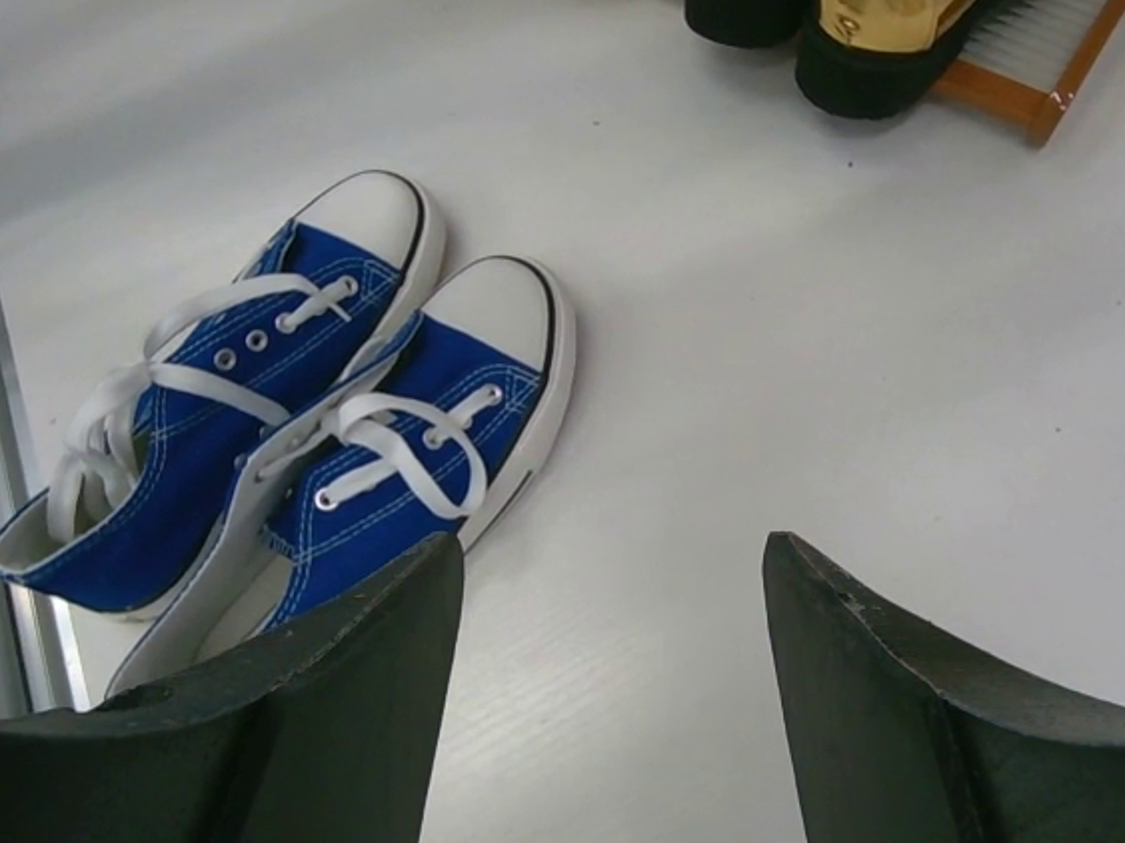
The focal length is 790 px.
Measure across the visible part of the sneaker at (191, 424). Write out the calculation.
Real size ≈ 24.0 cm
Opposite edges: (49, 591), (402, 179)
Apparent size = √((402 − 49)² + (591 − 179)²) = 543 px
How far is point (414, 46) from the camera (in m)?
0.481
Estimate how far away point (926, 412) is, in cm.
37.1
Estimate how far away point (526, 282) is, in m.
0.364
